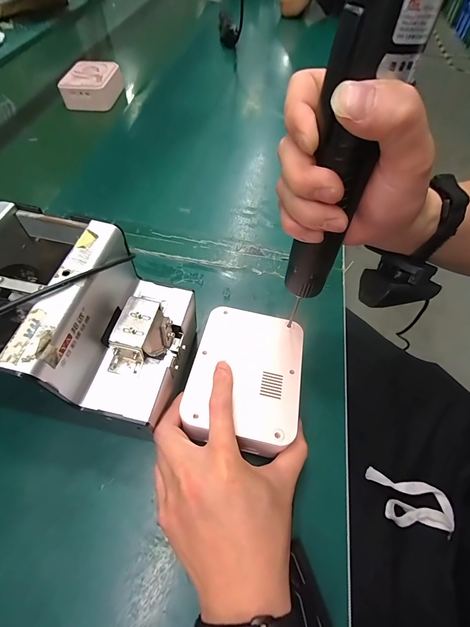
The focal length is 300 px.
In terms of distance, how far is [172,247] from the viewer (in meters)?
0.415

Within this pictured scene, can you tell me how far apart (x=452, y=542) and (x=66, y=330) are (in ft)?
1.363

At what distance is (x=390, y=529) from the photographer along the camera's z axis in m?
0.332

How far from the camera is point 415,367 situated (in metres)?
0.471

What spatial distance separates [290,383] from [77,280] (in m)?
0.190

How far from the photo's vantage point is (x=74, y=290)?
19.6 centimetres

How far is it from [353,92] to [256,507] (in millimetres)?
238

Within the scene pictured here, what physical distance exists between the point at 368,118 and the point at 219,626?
0.282 metres

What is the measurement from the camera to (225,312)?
312 mm

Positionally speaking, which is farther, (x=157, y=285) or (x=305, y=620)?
(x=157, y=285)

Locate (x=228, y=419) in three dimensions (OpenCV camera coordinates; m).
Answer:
(-0.005, 0.079, 0.223)

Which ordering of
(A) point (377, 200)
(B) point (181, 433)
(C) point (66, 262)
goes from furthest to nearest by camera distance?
(B) point (181, 433) → (C) point (66, 262) → (A) point (377, 200)

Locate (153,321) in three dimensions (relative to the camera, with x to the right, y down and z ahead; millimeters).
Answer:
(-66, 6, 244)

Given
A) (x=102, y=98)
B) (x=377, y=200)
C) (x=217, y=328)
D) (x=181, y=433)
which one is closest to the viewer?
(x=377, y=200)

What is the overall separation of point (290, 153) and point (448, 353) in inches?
51.37

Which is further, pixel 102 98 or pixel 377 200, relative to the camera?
pixel 102 98

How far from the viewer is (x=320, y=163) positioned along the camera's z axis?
169mm

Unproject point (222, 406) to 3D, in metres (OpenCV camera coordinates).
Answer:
(-0.009, 0.071, 0.227)

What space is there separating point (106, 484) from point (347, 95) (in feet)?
1.065

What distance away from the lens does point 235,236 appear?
1.421 ft

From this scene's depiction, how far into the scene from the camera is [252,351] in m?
0.287

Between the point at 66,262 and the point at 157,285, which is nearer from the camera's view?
the point at 66,262

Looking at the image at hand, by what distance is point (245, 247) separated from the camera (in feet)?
1.382
